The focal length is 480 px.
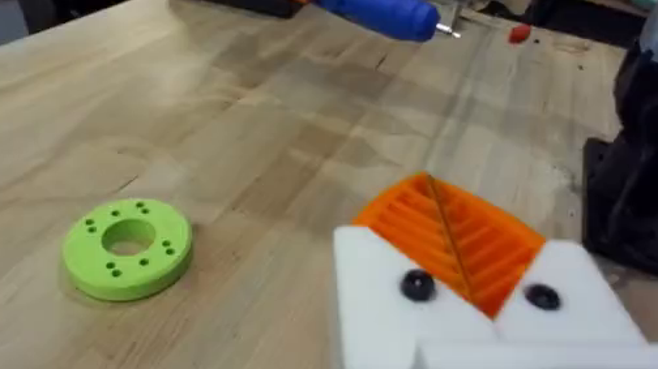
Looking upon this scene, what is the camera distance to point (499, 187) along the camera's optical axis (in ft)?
1.596

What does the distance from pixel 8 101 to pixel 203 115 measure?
206mm

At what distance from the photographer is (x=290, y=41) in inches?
27.94

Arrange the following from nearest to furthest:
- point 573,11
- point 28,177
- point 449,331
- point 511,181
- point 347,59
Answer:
point 449,331 → point 28,177 → point 511,181 → point 347,59 → point 573,11

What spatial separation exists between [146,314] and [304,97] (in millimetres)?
340

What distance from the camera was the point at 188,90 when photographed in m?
0.559

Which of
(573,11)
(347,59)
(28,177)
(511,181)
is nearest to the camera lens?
(28,177)

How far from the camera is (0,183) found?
400mm

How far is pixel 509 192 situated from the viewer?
0.481 m

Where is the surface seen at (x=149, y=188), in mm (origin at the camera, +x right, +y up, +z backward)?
(-160, -3, -418)

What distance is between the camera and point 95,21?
683 mm

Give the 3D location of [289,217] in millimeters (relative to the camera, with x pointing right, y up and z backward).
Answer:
(-35, -28, -413)

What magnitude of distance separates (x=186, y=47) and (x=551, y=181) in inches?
19.37

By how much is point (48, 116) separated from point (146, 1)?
36.4 centimetres

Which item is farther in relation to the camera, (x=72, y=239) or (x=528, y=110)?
(x=528, y=110)

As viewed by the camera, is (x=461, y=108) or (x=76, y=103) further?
(x=461, y=108)

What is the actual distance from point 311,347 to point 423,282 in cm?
23.0

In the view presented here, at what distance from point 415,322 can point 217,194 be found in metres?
0.344

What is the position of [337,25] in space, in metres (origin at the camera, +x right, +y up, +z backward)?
(0.014, 0.265, -0.785)

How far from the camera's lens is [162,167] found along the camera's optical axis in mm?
443

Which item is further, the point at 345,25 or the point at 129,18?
the point at 345,25

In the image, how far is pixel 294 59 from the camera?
66.2cm

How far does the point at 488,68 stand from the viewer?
2.352ft
